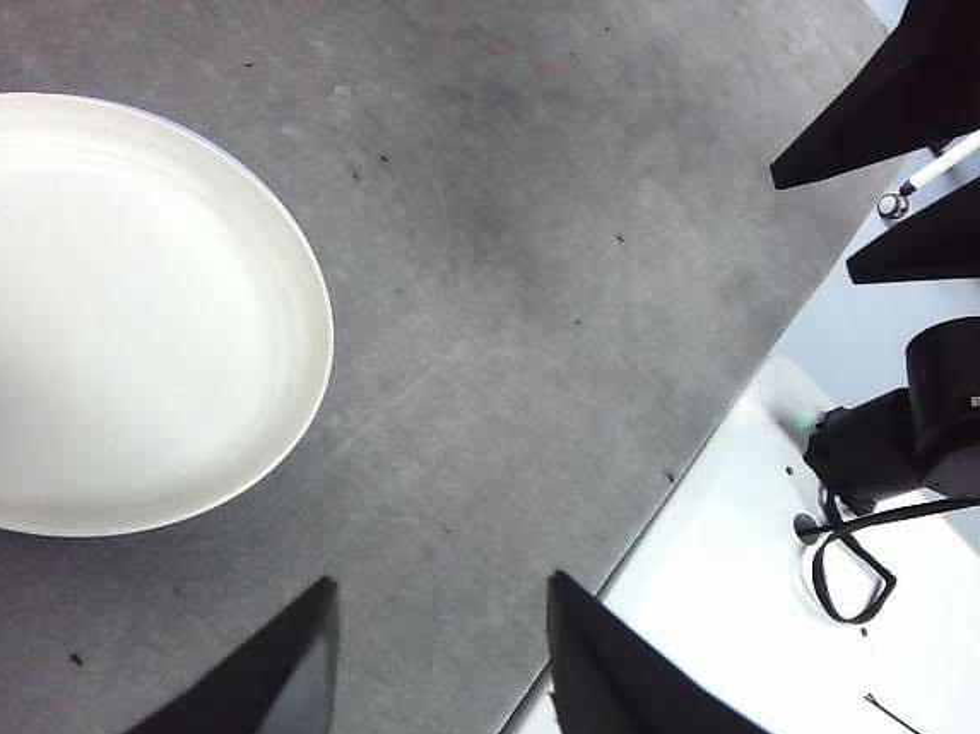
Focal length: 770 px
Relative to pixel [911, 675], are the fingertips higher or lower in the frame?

Higher.

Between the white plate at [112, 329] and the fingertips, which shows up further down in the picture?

The fingertips.

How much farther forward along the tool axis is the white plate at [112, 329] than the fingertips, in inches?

Approximately 8.6 in.

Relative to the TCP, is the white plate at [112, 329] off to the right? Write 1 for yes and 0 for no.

0

